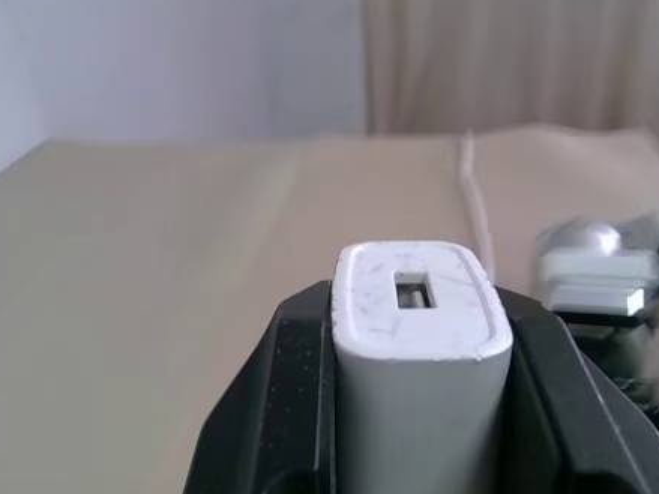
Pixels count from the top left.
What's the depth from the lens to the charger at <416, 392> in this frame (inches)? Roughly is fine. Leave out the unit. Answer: 3
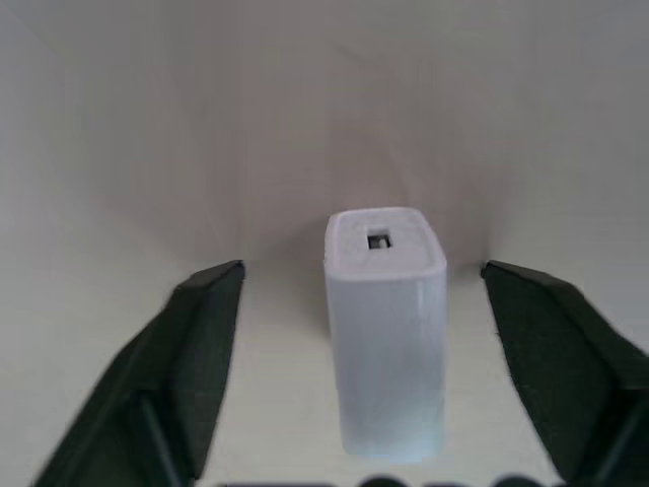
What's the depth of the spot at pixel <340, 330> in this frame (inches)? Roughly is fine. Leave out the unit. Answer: 3
